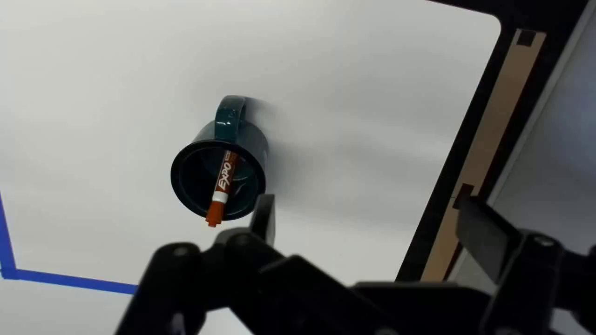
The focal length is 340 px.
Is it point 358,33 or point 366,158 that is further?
point 366,158

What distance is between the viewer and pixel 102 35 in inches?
15.55

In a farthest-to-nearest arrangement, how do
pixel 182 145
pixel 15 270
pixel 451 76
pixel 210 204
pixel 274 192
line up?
pixel 15 270
pixel 274 192
pixel 182 145
pixel 451 76
pixel 210 204

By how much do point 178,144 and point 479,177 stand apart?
1.273 metres

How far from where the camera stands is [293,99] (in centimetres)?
42.9

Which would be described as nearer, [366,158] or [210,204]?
[210,204]

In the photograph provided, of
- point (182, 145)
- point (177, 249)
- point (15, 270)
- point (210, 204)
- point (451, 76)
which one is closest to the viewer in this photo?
point (177, 249)

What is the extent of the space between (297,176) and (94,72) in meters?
0.284

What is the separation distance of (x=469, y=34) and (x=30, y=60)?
51.8 centimetres

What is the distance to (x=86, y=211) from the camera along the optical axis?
506mm

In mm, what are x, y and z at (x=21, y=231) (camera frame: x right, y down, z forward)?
(-425, 95, 523)

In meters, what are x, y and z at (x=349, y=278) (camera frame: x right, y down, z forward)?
(0.084, 0.181, 0.568)

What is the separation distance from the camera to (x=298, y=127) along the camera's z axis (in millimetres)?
446

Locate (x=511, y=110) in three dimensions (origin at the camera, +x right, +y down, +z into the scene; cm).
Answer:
(78.1, -21.9, 126.3)

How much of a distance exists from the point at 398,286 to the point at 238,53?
0.366 meters

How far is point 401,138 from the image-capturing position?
1.485 ft

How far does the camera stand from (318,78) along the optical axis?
417 mm

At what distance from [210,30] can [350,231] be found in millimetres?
339

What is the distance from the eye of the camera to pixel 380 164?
47.0 cm

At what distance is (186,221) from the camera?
0.515 metres

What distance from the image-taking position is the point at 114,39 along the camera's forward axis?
0.397m

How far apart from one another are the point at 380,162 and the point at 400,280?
0.241 m
